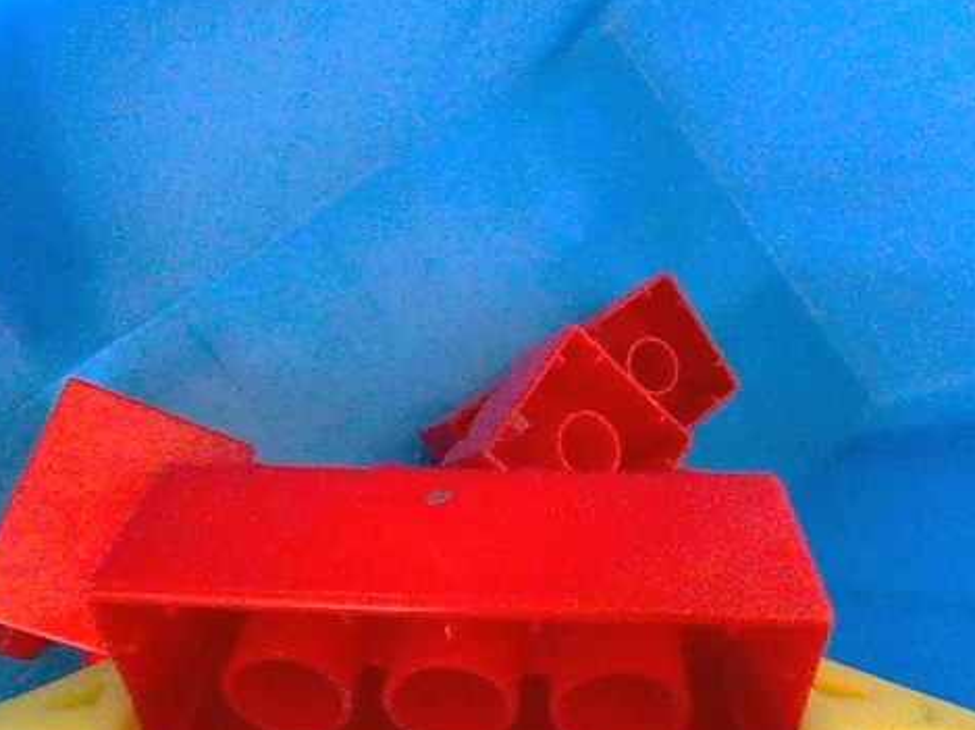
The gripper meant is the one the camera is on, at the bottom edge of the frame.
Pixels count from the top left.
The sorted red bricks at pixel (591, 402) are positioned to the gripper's right.
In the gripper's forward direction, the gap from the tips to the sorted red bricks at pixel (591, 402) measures 8 centimeters.
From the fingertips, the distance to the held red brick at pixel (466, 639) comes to 3 centimeters.
